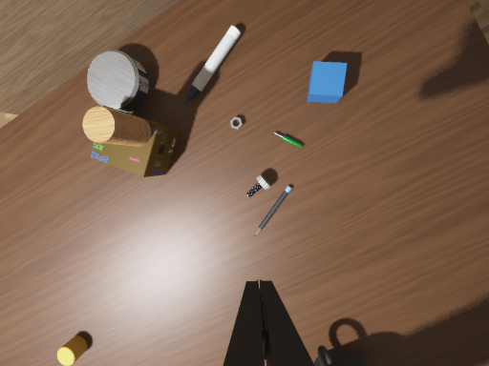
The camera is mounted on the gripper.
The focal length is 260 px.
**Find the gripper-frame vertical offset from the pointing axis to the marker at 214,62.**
Up: 146 millimeters

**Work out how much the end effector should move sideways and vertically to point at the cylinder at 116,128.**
Left: 139 millimeters, then up: 68 millimeters

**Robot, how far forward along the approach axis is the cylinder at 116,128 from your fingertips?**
165 millimeters

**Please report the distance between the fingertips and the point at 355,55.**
348 millimeters

